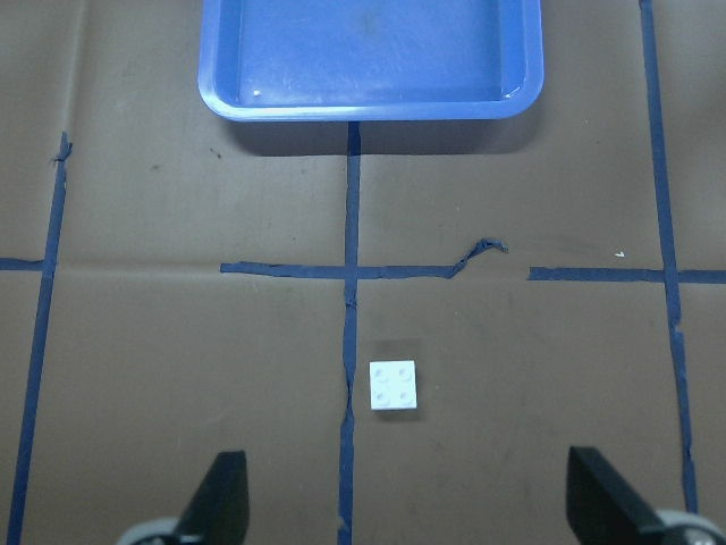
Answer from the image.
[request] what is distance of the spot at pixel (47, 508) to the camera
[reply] 382 millimeters from the camera.
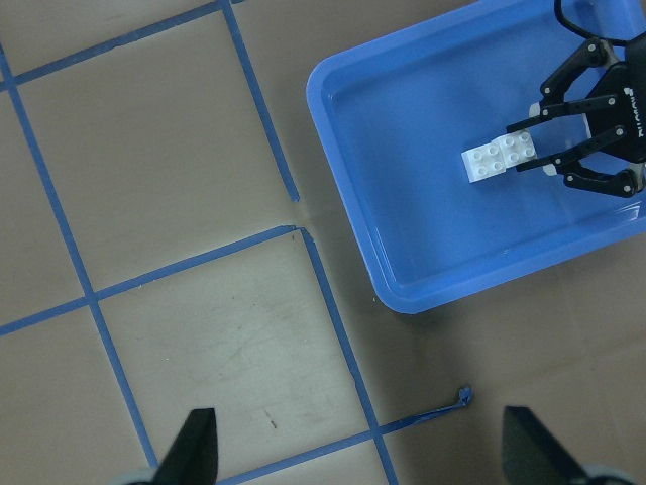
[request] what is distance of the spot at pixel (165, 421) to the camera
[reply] 508 millimeters from the camera.
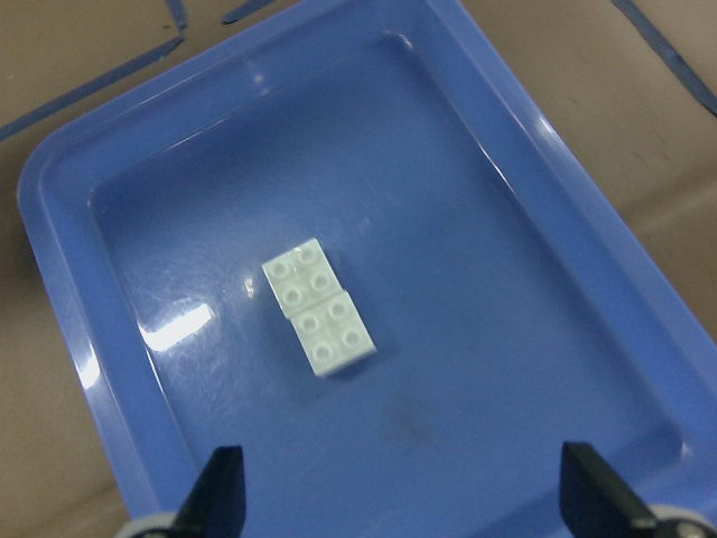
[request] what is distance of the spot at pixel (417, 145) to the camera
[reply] 299 millimeters from the camera.
